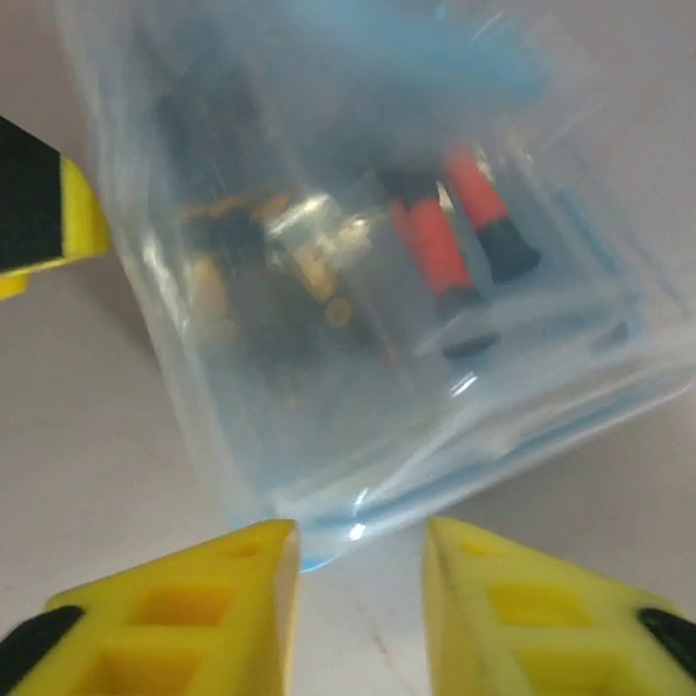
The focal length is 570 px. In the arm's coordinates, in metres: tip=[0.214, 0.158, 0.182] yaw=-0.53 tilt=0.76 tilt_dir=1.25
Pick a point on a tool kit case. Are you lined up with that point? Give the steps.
Tool kit case: pixel (400, 334)
Where the gripper would land if it went straight down: (435, 525)
Offset right in the picture ≈ -0.013 m
Offset up in the picture ≈ 0.088 m
Picture right, in the arm's axes = (cos(yaw), sin(yaw)) = (cos(-0.53), sin(-0.53)) = (0.863, -0.506)
Picture up, in the arm's axes = (-sin(yaw), cos(yaw)) = (0.506, 0.863)
Move = offset right × picture right + offset up × picture up = -0.013 × (0.863, -0.506) + 0.088 × (0.506, 0.863) = (0.033, 0.083) m
Goal = tip + move = (0.214, 0.158) + (0.033, 0.083) = (0.247, 0.241) m
Length of the move = √(0.033² + 0.083²) = 0.089 m
Lined up (within 0.02 m)? 0.089 ≥ 0.02, so no
